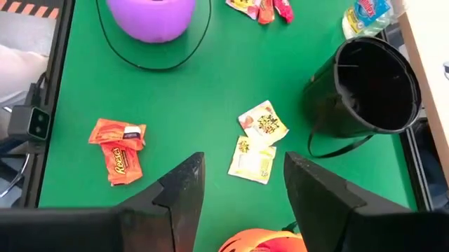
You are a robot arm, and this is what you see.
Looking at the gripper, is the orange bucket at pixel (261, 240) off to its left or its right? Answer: Right
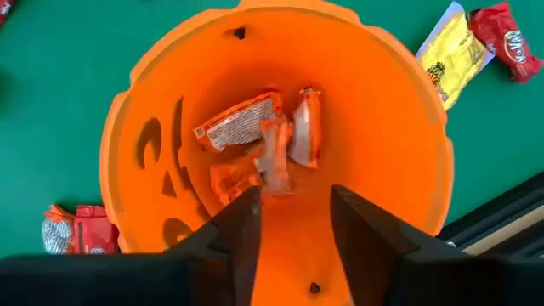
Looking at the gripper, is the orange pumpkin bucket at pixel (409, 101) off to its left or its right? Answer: Right
